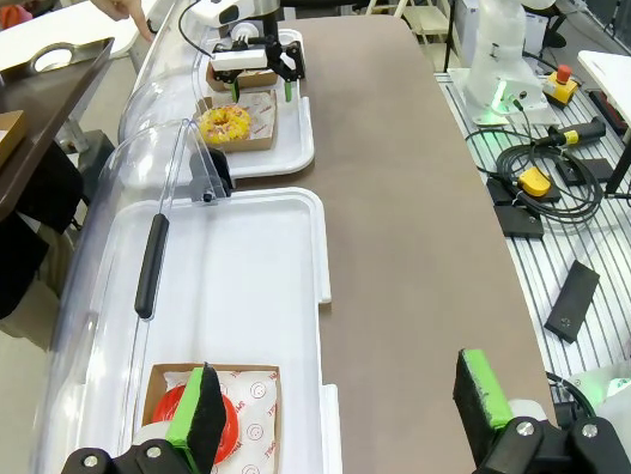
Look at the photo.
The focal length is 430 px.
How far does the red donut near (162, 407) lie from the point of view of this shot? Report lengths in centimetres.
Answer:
41.3 cm or so.
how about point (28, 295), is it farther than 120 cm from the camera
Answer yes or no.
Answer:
No.
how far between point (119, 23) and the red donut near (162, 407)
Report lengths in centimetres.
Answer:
118.4 cm or so.
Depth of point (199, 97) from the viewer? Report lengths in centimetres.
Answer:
77.2 cm from the camera.
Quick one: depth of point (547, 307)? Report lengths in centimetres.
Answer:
I'd estimate 65.2 cm.
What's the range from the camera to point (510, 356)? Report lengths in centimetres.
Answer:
Maybe 45.9 cm.
